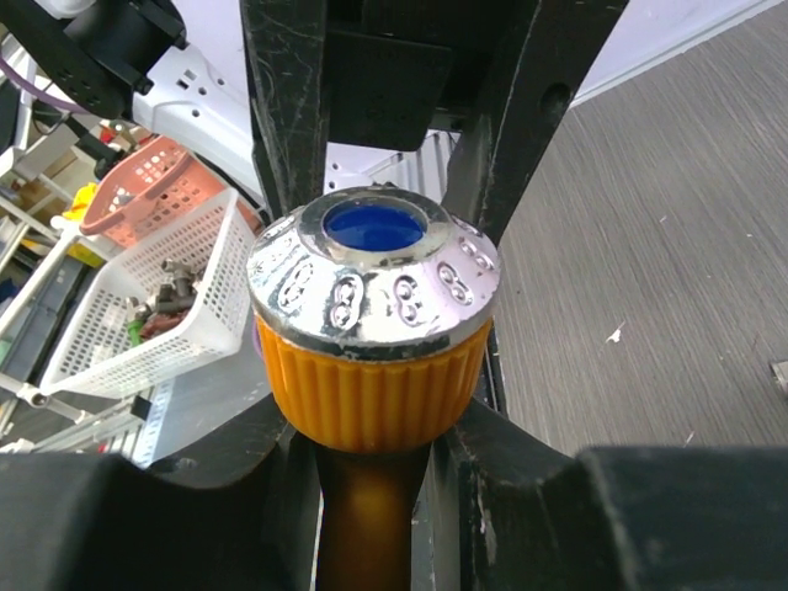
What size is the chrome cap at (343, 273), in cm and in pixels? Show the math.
Real span ~ 3.8 cm
Endpoints: (248, 273), (499, 273)
Apparent span = 499 - 248 = 251 px
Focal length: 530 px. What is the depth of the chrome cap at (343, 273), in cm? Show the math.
Depth = focal length * real span / apparent span = 530 * 3.8 / 251 = 8.0 cm
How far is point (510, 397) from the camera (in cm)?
45.1
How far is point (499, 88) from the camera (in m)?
0.140
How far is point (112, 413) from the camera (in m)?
0.767
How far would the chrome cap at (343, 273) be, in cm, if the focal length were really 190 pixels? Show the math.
Depth = focal length * real span / apparent span = 190 * 3.8 / 251 = 2.9 cm
